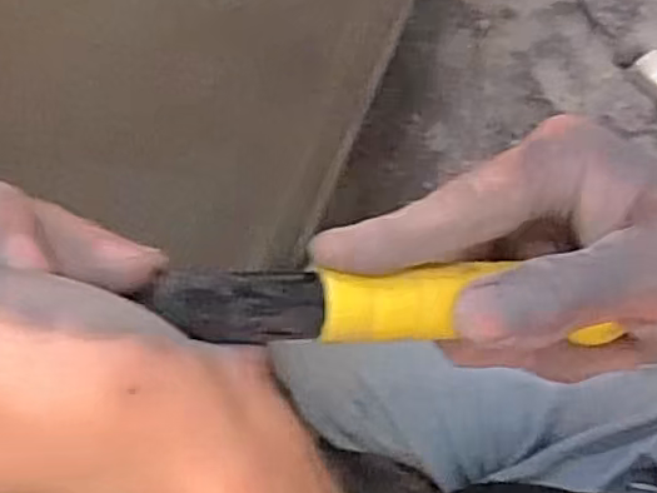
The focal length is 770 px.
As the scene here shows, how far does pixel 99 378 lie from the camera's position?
15.6 centimetres

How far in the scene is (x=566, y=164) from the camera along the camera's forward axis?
22.7 cm

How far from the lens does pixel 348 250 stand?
210 mm

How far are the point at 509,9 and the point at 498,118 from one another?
22.2cm

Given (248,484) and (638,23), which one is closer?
(248,484)

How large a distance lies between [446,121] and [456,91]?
54 millimetres

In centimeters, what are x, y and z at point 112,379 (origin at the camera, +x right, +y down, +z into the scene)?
(-4.3, 2.7, 15.7)

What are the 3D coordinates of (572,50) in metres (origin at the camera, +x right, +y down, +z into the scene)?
(0.376, -0.302, 1.162)

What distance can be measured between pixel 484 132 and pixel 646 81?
246 mm

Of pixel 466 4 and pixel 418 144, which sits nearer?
pixel 418 144

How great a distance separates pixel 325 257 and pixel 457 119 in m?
0.94

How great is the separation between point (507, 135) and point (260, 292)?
96.9 centimetres

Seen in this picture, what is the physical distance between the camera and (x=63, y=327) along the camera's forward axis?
157mm

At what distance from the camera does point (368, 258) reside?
0.691 feet

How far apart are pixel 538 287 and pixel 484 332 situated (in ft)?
0.07

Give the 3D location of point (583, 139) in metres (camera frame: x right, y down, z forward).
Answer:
(0.079, -0.033, 0.233)

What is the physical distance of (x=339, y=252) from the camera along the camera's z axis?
0.688 ft

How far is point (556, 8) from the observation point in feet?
3.98

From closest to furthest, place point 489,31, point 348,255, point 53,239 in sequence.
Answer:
point 53,239 → point 348,255 → point 489,31

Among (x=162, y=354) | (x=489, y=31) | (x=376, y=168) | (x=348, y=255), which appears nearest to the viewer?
(x=162, y=354)

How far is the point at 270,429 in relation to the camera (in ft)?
0.63

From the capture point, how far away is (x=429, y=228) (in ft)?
0.70

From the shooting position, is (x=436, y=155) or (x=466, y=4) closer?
(x=436, y=155)
